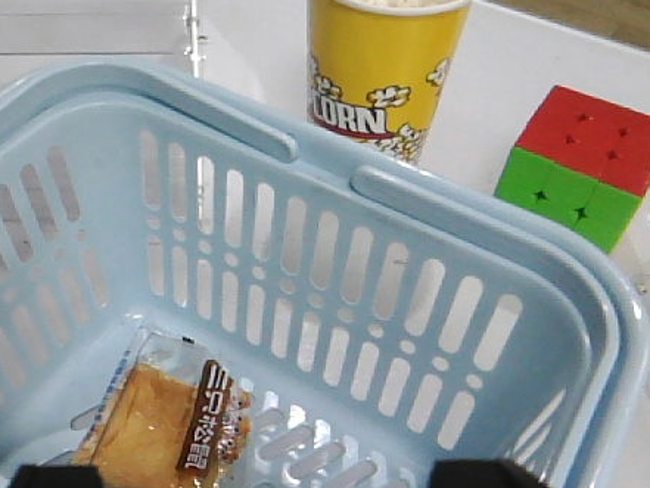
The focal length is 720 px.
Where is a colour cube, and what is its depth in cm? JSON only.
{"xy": [584, 159], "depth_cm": 48.1}
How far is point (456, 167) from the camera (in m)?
0.615
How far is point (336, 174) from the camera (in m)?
0.349
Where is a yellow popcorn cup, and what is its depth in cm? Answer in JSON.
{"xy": [381, 53], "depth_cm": 45.8}
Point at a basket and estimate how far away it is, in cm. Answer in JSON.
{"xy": [407, 323], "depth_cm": 37.4}
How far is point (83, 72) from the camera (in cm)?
37.1
